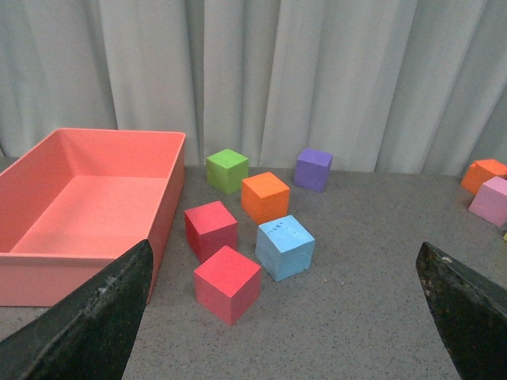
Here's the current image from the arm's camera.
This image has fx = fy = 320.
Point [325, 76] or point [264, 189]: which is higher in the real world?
Point [325, 76].
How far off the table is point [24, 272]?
0.073 metres.
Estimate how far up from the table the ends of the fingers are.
0.277 metres.
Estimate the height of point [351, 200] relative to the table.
0.000 metres.
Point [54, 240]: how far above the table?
0.000 metres.
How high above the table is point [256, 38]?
0.266 metres.
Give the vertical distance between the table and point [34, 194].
0.039 metres.
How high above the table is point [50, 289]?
0.040 metres.
